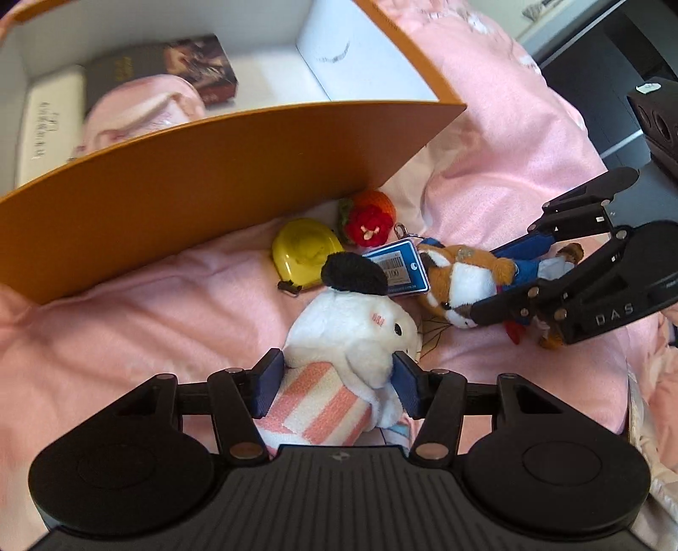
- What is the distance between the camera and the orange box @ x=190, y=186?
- About 138mm.
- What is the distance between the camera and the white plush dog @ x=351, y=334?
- About 144mm.
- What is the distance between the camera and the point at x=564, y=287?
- About 126mm.
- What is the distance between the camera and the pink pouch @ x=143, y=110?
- About 142mm.
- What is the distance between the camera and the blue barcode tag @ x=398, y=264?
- About 202mm.
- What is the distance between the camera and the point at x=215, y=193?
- About 157mm.
